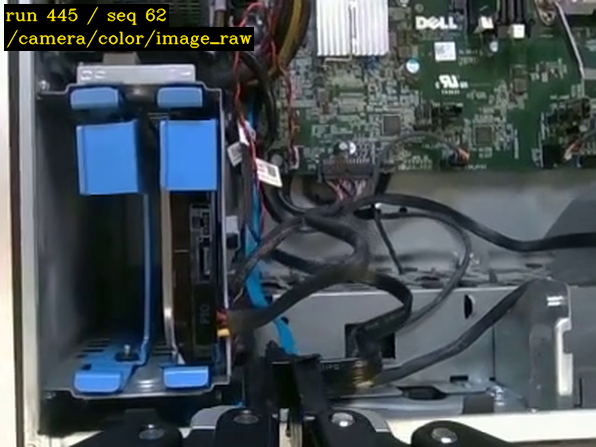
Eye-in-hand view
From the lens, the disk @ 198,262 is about 0.22 metres away.
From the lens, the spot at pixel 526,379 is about 0.26 metres away.
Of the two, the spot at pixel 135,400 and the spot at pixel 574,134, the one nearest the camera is the spot at pixel 135,400.
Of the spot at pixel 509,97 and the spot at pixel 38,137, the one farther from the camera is the spot at pixel 509,97.
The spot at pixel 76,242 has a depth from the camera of 0.27 metres.
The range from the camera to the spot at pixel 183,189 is 0.21 metres.
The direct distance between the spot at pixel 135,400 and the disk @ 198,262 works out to 0.06 metres.
